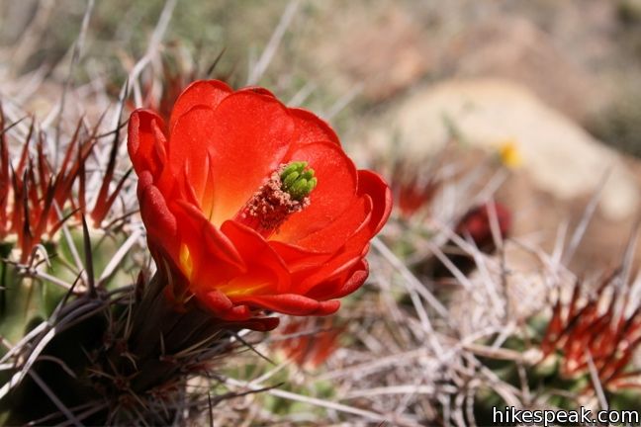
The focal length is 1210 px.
1. How far should the jaws open to grab the red cactus flower located at 253,203? [inches]
1.9 inches.
2. Determine the physical width of the red petal located at 231,148. [inches]
0.7 inches.
3. Camera distance of the green stigma? [inches]
8.3 inches.
4. I want to know how far the red petal located at 231,148 is from the camera. [inches]
8.6 inches.
5. So how far away from us is the red cactus flower located at 253,203 in this picture? [inches]
8.5 inches.
